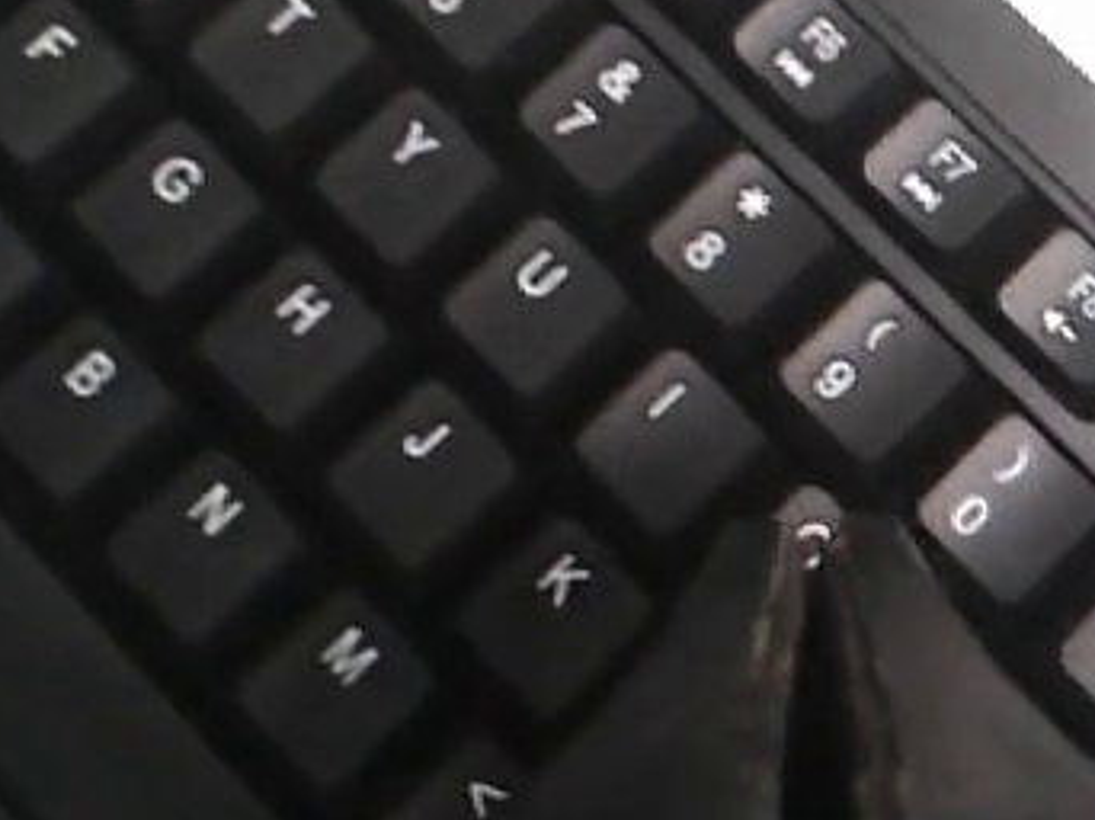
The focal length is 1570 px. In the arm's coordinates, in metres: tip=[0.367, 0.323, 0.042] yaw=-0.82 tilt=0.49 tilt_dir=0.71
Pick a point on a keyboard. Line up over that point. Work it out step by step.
Keyboard: pixel (385, 161)
Going straight down, the gripper lands at: (786, 671)
Offset right in the picture ≈ -0.042 m
Offset up in the picture ≈ 0.049 m
Picture right, in the arm's axes = (cos(yaw), sin(yaw)) = (cos(-0.82), sin(-0.82)) = (0.682, -0.731)
Picture up, in the arm's axes = (-sin(yaw), cos(yaw)) = (0.731, 0.682)
Move = offset right × picture right + offset up × picture up = -0.042 × (0.682, -0.731) + 0.049 × (0.731, 0.682) = (0.007, 0.064) m
New position = tip + move = (0.367, 0.323) + (0.007, 0.064) = (0.374, 0.387) m
Length of the move = √(0.007² + 0.064²) = 0.064 m
Lined up already (within 0.02 m)? 0.064 ≥ 0.02, so no
